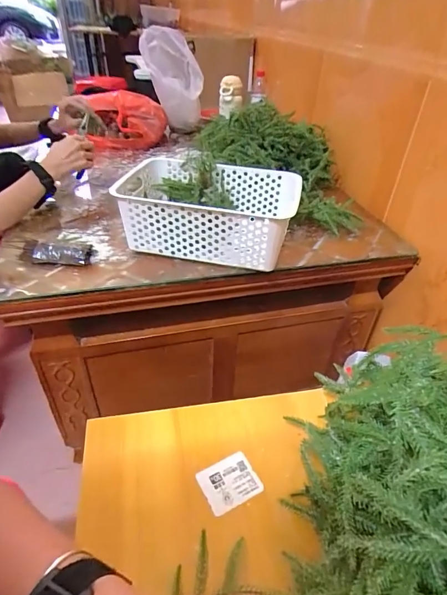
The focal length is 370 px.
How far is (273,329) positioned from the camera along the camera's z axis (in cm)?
82.0

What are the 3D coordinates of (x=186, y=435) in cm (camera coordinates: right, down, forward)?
(-4.3, 16.2, 44.0)

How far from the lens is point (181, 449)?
0.424m

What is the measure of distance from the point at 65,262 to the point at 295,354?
0.545 m

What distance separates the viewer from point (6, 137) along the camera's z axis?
3.346 feet

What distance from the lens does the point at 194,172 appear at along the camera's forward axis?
0.775 meters

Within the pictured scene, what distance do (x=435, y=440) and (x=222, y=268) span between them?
45.6cm

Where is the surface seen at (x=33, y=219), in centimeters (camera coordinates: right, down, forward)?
(-41.4, -17.0, 81.4)

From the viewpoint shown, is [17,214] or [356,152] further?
[356,152]

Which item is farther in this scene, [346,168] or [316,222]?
[346,168]

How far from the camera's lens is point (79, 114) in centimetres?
90.9

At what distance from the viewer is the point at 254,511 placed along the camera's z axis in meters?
0.375

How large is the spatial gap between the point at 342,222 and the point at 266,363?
0.364m

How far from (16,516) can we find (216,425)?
23.5 cm

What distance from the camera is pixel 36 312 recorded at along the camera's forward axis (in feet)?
2.017

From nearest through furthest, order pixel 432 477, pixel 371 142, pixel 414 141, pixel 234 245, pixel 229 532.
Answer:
pixel 432 477, pixel 229 532, pixel 234 245, pixel 414 141, pixel 371 142

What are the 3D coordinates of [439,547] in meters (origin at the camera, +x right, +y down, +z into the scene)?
(0.137, 0.159, 0.237)

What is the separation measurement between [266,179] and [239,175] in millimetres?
54

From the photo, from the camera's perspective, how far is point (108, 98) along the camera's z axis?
129.4cm

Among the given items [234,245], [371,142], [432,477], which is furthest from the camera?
[371,142]

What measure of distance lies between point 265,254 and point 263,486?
363mm

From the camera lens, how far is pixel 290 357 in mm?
892

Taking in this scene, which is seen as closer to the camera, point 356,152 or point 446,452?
point 446,452
